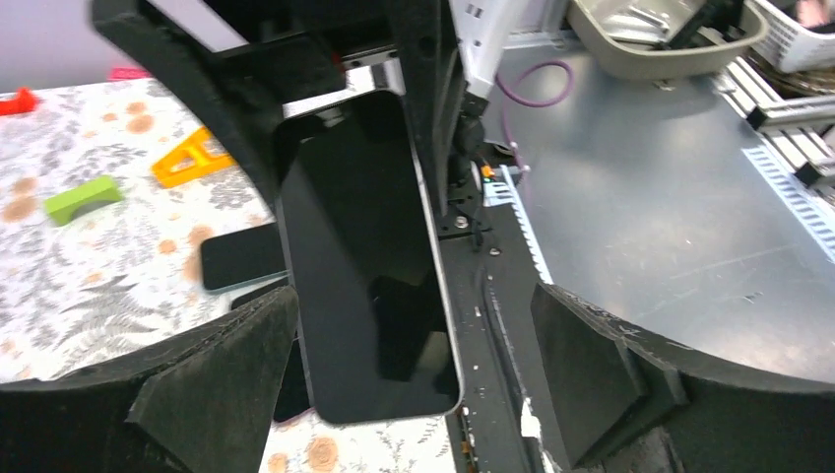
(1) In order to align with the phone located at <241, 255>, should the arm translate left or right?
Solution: left
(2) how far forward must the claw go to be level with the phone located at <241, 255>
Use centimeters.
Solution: 21.5
